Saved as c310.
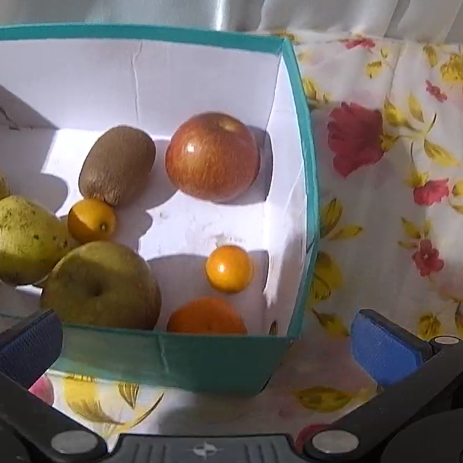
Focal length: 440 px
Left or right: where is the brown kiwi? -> Left.
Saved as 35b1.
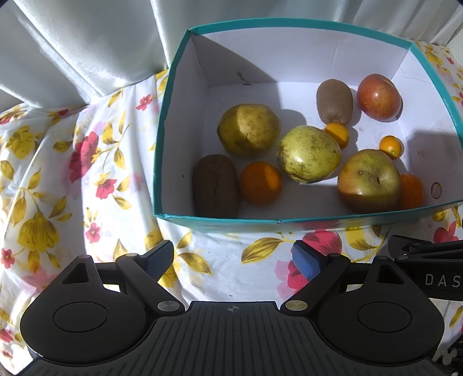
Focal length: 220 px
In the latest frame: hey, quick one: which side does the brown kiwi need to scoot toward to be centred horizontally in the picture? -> Left.
